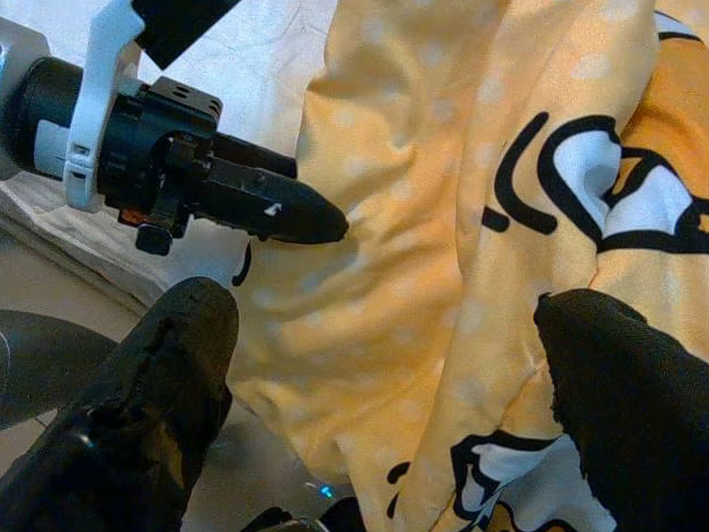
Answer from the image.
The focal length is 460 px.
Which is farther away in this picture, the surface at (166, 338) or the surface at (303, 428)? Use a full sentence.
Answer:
Of the surface at (166, 338) and the surface at (303, 428), the one with the larger depth is the surface at (303, 428).
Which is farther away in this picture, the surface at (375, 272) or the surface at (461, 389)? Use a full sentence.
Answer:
Of the surface at (375, 272) and the surface at (461, 389), the one with the larger depth is the surface at (375, 272).
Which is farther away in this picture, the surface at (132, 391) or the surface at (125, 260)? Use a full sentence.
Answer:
Of the surface at (132, 391) and the surface at (125, 260), the one with the larger depth is the surface at (125, 260).
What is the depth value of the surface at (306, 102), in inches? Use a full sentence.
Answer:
In camera coordinates, the surface at (306, 102) has a depth of 9.2 inches.
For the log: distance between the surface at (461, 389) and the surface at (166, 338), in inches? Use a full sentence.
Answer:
The distance separating the surface at (461, 389) and the surface at (166, 338) is roughly 4.3 inches.
